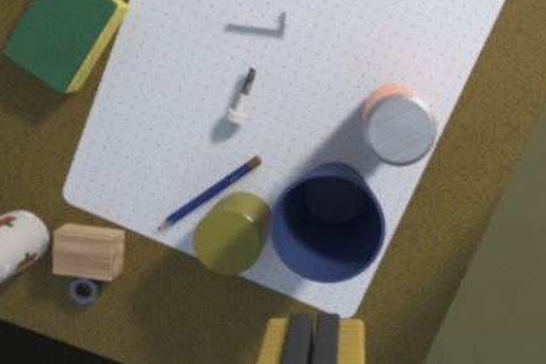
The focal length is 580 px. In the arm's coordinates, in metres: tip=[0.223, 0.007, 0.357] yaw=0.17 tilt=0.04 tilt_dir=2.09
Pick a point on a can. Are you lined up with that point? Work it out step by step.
Can: pixel (398, 126)
Going straight down, the gripper lands at: (350, 139)
Error right in the picture ≈ 0.036 m
Error up in the picture ≈ 0.029 m
Picture right, in the arm's axes = (cos(yaw), sin(yaw)) = (cos(0.17), sin(0.17)) = (0.986, 0.169)
Picture up, in the arm's axes = (-sin(yaw), cos(yaw)) = (-0.169, 0.986)
Move = error right · picture right + error up · picture up = 0.036 · (0.986, 0.169) + 0.029 · (-0.169, 0.986) = (0.031, 0.035) m
Goal = tip + move = (0.223, 0.007) + (0.031, 0.035) = (0.254, 0.042) m
Distance to move = √(0.031² + 0.035²) = 0.047 m
Lined up (within 0.02 m)? 0.047 ≥ 0.02, so no
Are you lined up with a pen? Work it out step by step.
Pen: pixel (211, 191)
Going straight down, the gripper lands at: (350, 139)
Error right in the picture ≈ -0.130 m
Error up in the picture ≈ -0.050 m
Picture right, in the arm's axes = (cos(yaw), sin(yaw)) = (cos(0.17), sin(0.17)) = (0.986, 0.169)
Picture up, in the arm's axes = (-sin(yaw), cos(yaw)) = (-0.169, 0.986)
Move = error right · picture right + error up · picture up = -0.130 · (0.986, 0.169) + (-0.050) · (-0.169, 0.986) = (-0.120, -0.071) m
Goal = tip + move = (0.223, 0.007) + (-0.120, -0.071) = (0.103, -0.064) m
Distance to move = √((-0.120)² + (-0.071)²) = 0.139 m
Lined up (within 0.02 m)? 0.139 ≥ 0.02, so no
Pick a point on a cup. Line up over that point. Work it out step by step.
Cup: pixel (327, 224)
Going straight down, the gripper lands at: (350, 139)
Error right in the picture ≈ -0.021 m
Error up in the picture ≈ -0.081 m
Picture right, in the arm's axes = (cos(yaw), sin(yaw)) = (cos(0.17), sin(0.17)) = (0.986, 0.169)
Picture up, in the arm's axes = (-sin(yaw), cos(yaw)) = (-0.169, 0.986)
Move = error right · picture right + error up · picture up = -0.021 · (0.986, 0.169) + (-0.081) · (-0.169, 0.986) = (-0.007, -0.083) m
Goal = tip + move = (0.223, 0.007) + (-0.007, -0.083) = (0.216, -0.076) m
Distance to move = √((-0.007)² + (-0.083)²) = 0.083 m
Lined up before the move (within 0.02 m)? 0.083 ≥ 0.02, so no
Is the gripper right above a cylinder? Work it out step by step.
Cylinder: pixel (233, 233)
Going straight down, the gripper lands at: (350, 139)
Error right in the picture ≈ -0.099 m
Error up in the picture ≈ -0.072 m
Picture right, in the arm's axes = (cos(yaw), sin(yaw)) = (cos(0.17), sin(0.17)) = (0.986, 0.169)
Picture up, in the arm's axes = (-sin(yaw), cos(yaw)) = (-0.169, 0.986)
Move = error right · picture right + error up · picture up = -0.099 · (0.986, 0.169) + (-0.072) · (-0.169, 0.986) = (-0.085, -0.088) m
Goal = tip + move = (0.223, 0.007) + (-0.085, -0.088) = (0.138, -0.081) m
Distance to move = √((-0.085)² + (-0.088)²) = 0.122 m
Lined up (within 0.02 m)? 0.122 ≥ 0.02, so no
